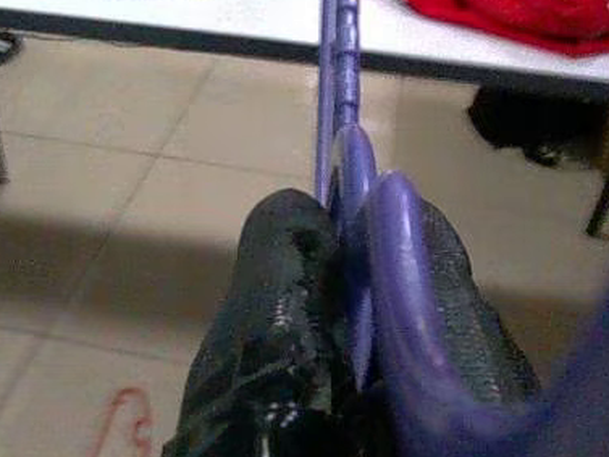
Prompt: Let me know whether the spot at pixel (419, 23) is farther from the camera than 20 cm.
1: Yes
2: No
Response: 1

Prompt: Let me know whether the spot at pixel (275, 338) is farther from the camera than 4.7 cm.
1: Yes
2: No
Response: 1

Prompt: Let me know whether the spot at pixel (592, 10) is farther from the camera than 23 cm.
1: No
2: Yes
Response: 2

Prompt: Let me know whether the spot at pixel (65, 347) is farther from the camera than 300 cm.
1: No
2: Yes
Response: 1

Prompt: Let me know whether the spot at pixel (461, 328) is farther from the camera than 4 cm.
1: Yes
2: No
Response: 1

Prompt: Let me know whether the spot at pixel (440, 39) is farther from the camera than 60 cm.
1: No
2: Yes
Response: 1

Prompt: Distance of the spot at pixel (592, 10) relative to the spot at pixel (275, 338)?
1: 11.8 cm
2: 21.9 cm
3: 40.6 cm
Response: 3

